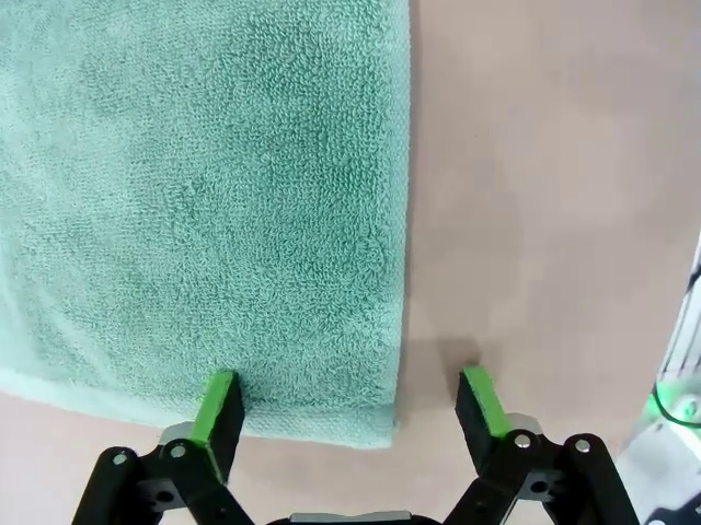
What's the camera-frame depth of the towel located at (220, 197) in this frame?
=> roughly 12.0 cm
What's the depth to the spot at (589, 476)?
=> roughly 7.5 cm
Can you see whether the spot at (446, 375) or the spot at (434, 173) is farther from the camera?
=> the spot at (446, 375)
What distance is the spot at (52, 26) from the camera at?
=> roughly 9.7 cm
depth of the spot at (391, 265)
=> roughly 12.7 cm
